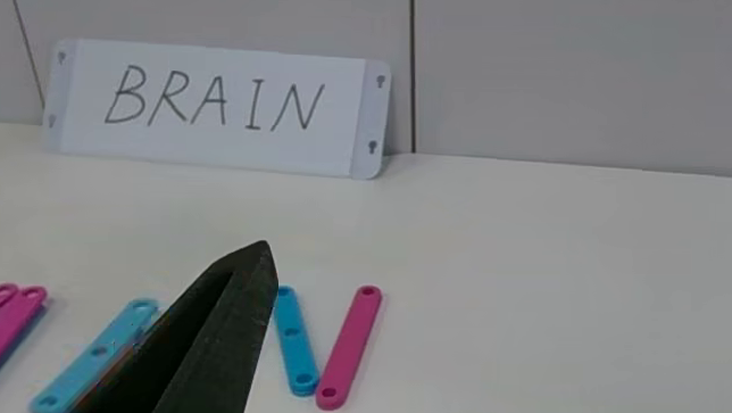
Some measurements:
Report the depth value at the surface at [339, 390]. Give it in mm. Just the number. 445
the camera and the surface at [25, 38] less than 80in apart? Yes.
